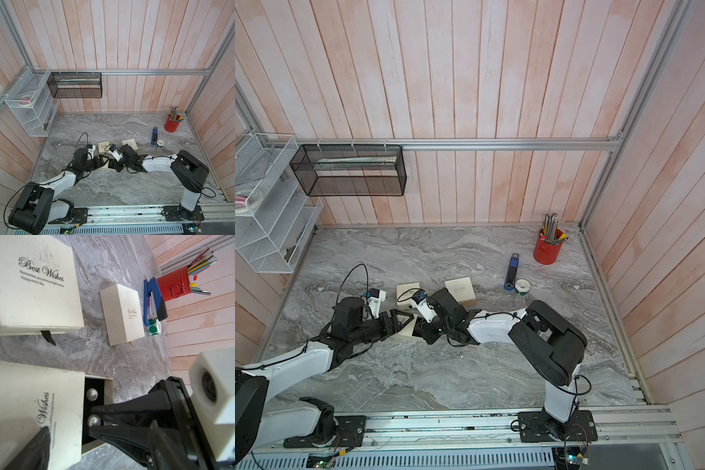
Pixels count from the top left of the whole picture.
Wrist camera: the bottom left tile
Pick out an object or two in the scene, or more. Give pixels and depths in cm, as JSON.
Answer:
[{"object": "stapler", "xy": [155, 302], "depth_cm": 41.4}, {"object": "red cup", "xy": [173, 283], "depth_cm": 49.3}, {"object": "sticker roll", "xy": [153, 329], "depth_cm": 43.4}]

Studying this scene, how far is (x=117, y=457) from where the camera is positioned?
0.224 meters

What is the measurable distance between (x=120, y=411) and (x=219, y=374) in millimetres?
90

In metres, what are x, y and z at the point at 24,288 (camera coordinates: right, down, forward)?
(-0.068, -0.044, 0.089)

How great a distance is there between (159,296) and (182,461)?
1.341ft

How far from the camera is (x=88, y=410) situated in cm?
15.0

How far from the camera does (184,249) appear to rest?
2.204 ft

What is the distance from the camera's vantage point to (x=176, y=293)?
50.5cm

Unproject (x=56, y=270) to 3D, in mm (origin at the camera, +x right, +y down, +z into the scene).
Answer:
(-56, -70, 115)

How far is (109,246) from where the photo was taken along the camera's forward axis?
27.9 centimetres

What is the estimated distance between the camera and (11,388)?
0.246 ft

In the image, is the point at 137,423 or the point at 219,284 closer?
the point at 137,423

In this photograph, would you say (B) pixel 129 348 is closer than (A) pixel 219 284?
Yes

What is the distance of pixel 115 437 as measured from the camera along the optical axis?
0.397 feet

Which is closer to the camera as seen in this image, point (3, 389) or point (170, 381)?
point (3, 389)

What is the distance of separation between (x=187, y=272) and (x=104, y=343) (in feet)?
1.367

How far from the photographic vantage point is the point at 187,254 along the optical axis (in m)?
0.691

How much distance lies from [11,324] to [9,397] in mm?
44
